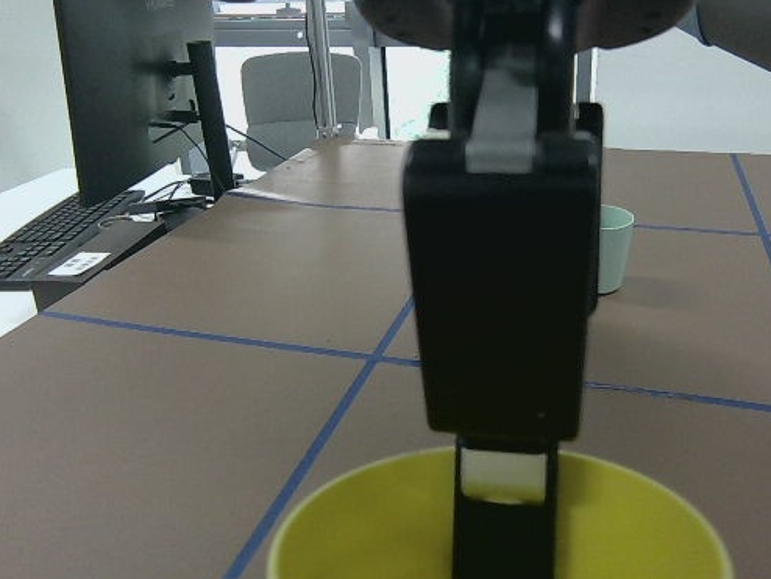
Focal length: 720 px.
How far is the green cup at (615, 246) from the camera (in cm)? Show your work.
Actual size ≈ 9.4 cm
Edge pixels: (612, 290), (618, 207)
Apparent size = √((618 - 612)² + (290 - 207)²) = 83 px
Depth = focal length · actual size / apparent size = 720 · 9.4 / 83 = 81.5 cm
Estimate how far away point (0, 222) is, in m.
1.371
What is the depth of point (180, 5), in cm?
126.5
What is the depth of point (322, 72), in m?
1.431
